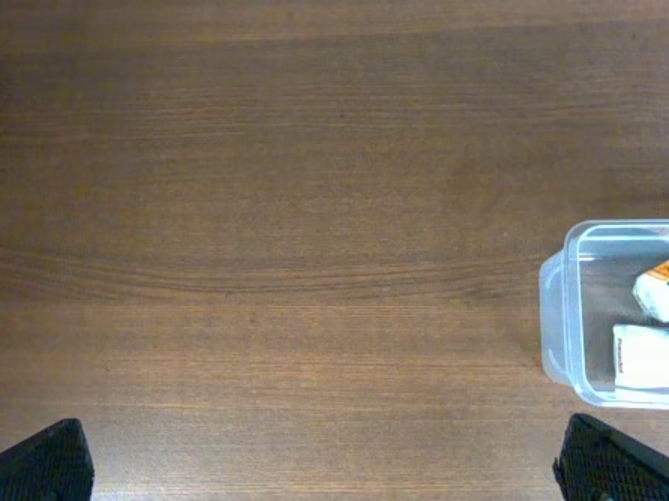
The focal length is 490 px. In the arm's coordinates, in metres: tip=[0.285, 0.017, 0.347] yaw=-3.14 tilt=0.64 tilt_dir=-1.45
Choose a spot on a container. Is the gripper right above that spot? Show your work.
Container: at (596, 255)
Where the gripper would land: (364, 379)
Gap right in the image ≈ 0.213 m
Gap up in the image ≈ 0.114 m
Image right, in the arm's axes = (cos(yaw), sin(yaw)) = (cos(-3.14), sin(-3.14)) = (-1.000, -0.002)
Image up, in the arm's axes = (-sin(yaw), cos(yaw)) = (0.002, -1.000)
Move = gap right · image right + gap up · image up = 0.213 · (-1.000, -0.002) + 0.114 · (0.002, -1.000) = (-0.213, -0.114) m
New position = tip + move = (0.285, 0.017) + (-0.213, -0.114) = (0.072, -0.097) m
Length of the move = √((-0.213)² + (-0.114)²) = 0.242 m
Lined up (within 0.02 m)? 0.242 ≥ 0.02, so no
